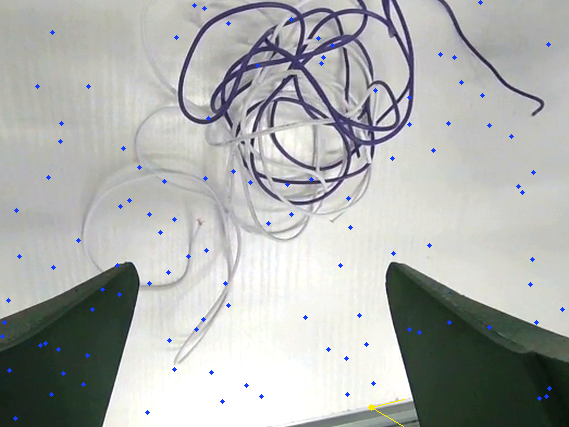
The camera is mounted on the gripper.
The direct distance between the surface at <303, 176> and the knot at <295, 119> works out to three centimetres.
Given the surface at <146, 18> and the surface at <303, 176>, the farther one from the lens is the surface at <303, 176>.
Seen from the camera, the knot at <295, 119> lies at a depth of twenty-two centimetres.
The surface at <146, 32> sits nineteen centimetres from the camera.
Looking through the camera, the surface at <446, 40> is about twenty-four centimetres away.
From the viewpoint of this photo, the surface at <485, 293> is twenty-nine centimetres away.
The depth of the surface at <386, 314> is twenty-seven centimetres.
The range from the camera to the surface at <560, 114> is twenty-eight centimetres.
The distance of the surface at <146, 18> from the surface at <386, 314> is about twenty-one centimetres.
